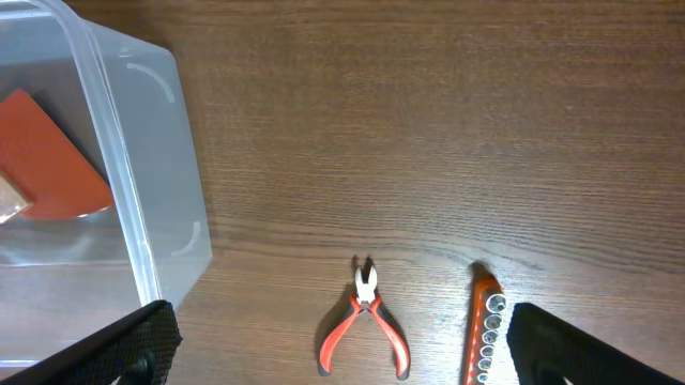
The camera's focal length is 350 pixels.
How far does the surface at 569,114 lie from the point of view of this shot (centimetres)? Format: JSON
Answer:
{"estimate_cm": 22.9}
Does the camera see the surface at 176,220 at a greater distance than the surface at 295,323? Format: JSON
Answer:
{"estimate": false}
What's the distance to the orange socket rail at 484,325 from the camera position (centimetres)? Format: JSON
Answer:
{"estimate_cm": 25.9}
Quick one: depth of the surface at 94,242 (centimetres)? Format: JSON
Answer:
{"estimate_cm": 28.5}
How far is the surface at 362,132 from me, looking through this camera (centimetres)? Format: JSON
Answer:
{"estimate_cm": 24.3}
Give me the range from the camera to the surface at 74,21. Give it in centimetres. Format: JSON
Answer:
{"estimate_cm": 14.2}
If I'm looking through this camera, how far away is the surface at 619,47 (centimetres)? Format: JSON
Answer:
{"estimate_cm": 21.6}
